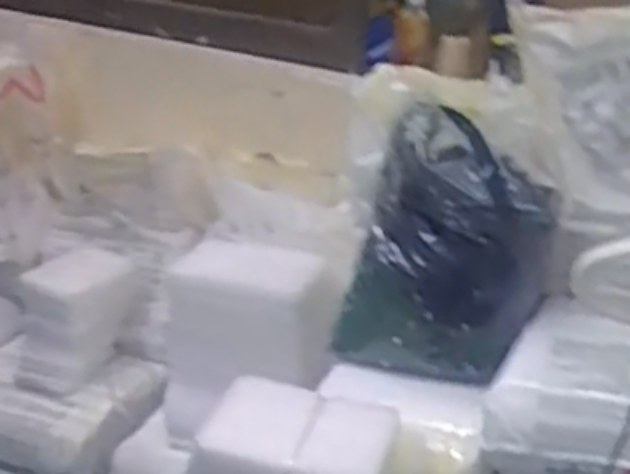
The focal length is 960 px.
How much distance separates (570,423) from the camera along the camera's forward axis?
1.498 meters

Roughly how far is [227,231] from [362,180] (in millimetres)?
329

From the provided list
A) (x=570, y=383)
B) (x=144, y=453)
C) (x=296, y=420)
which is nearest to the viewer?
(x=296, y=420)

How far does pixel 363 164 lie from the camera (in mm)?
1836

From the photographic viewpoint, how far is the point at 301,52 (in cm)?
240.2

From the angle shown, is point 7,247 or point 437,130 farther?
point 7,247

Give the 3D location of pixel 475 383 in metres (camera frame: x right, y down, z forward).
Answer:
(0.274, 0.249, 1.639)

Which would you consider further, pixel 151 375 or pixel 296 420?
pixel 151 375

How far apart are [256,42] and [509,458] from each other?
1196mm

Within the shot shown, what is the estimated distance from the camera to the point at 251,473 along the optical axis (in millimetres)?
1347

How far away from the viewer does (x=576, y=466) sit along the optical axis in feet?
4.882

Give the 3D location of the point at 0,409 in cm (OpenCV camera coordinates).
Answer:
(-64.1, 35.1, 198.9)

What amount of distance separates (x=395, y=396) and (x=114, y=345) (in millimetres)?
690

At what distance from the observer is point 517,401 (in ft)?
5.118

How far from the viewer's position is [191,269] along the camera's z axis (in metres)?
2.102

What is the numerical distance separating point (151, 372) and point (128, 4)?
2.571 feet

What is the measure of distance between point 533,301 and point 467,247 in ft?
0.538

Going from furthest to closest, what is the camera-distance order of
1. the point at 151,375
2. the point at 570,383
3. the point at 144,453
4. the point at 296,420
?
1. the point at 151,375
2. the point at 144,453
3. the point at 570,383
4. the point at 296,420

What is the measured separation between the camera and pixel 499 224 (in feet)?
5.546

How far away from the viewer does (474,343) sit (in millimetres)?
1691

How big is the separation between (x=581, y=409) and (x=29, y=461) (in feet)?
3.576

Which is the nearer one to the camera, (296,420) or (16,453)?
(296,420)

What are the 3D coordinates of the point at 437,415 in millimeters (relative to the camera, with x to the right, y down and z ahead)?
(212, 309, 1670)
